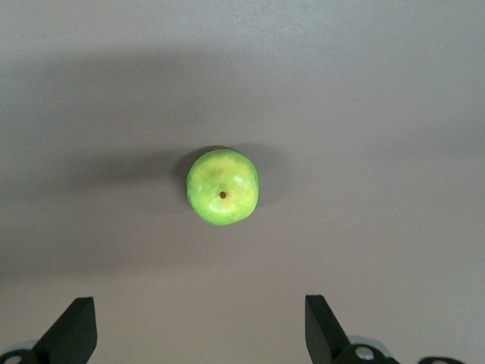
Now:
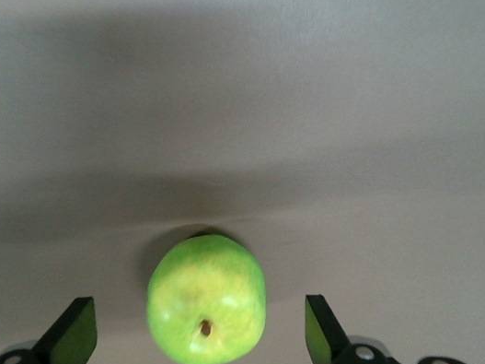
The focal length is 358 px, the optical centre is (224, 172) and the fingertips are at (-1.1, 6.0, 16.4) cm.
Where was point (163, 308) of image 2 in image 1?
[199, 180]
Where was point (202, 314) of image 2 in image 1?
[222, 183]
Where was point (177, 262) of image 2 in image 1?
[207, 157]
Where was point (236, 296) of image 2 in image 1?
[241, 174]
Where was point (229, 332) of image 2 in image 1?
[237, 195]
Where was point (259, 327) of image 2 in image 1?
[255, 195]
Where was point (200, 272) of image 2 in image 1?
[221, 159]
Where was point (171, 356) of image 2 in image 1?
[201, 213]
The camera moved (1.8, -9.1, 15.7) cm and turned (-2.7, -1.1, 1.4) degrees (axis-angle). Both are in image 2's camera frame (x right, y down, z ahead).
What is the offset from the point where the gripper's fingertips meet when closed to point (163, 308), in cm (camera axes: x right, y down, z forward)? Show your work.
Match in image 1: (199, 180)
Lens distortion: small
Without the rotation = (199, 180) rotated by (2.7, 1.1, -1.4) degrees = (206, 164)
Shift in y = 164 - 308 = -144 px
Pixels from centre = 164 - 172 = -8 px
Depth = (focal length * move down - pixels from centre * move ahead) / shift = (358 * (-9.1) - (-8) * 15.7) / (-144) = (-3257.8 - (-125.6)) / (-144) = -3132.2 / (-144) = 21.8 cm
Right of the camera = (x - centre x) * depth / focal length = (163 - 224) * 21.8 / 358 = -3.7 cm
Down from the camera = (y - centre y) * depth / focal length = (308 - 172) * 21.8 / 358 = 8.3 cm
Offset = (right, down, depth) - fingertips = (-3.7, 8.3, 21.8) - (-1.1, 6.0, 16.4) = (-2.6, 2.3, 5.4) cm
Between the fingers? no
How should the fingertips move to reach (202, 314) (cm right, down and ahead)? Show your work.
Match in image 1: (222, 183)
Lens distortion: small
Without the rotation = (222, 183) rotated by (2.7, 1.1, -1.4) degrees = (229, 166)
Shift in y = 166 - 314 = -148 px
Pixels from centre = 166 - 172 = -6 px
Depth = (focal length * move down - pixels from centre * move ahead) / shift = (358 * (-9.1) - (-6) * 15.7) / (-148) = (-3257.8 - (-94.2)) / (-148) = -3163.6 / (-148) = 21.4 cm
Right of the camera = (x - centre x) * depth / focal length = (202 - 224) * 21.4 / 358 = -1.3 cm
Down from the camera = (y - centre y) * depth / focal length = (314 - 172) * 21.4 / 358 = 8.5 cm
Offset = (right, down, depth) - fingertips = (-1.3, 8.5, 21.4) - (-1.1, 6.0, 16.4) = (-0.2, 2.5, 5.0) cm
Between the fingers? no
